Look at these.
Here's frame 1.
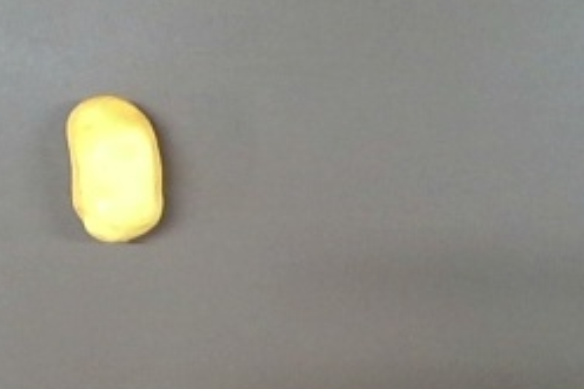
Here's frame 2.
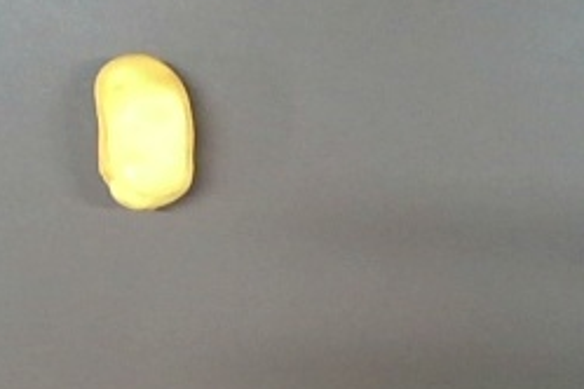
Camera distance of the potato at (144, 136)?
53 cm.
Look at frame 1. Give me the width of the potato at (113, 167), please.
6 cm.
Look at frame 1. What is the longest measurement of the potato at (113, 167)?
9 cm.
